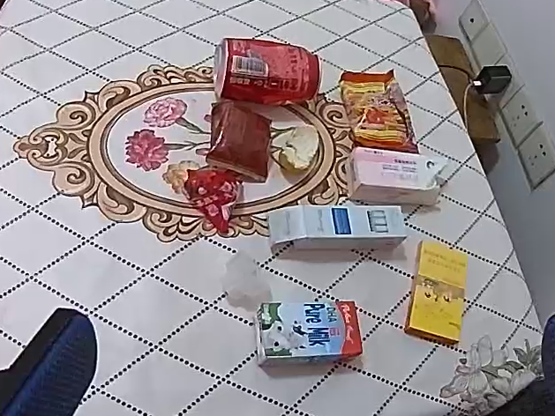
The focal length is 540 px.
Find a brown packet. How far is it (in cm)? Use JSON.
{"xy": [240, 141], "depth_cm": 52.5}
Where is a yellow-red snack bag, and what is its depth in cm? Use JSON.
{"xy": [380, 111], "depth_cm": 61.3}
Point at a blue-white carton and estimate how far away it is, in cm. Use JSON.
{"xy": [339, 228], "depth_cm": 49.4}
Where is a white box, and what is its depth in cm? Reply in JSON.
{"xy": [392, 175], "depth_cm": 54.6}
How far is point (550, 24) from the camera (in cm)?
92.6
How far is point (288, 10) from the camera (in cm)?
69.5
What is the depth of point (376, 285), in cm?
51.0
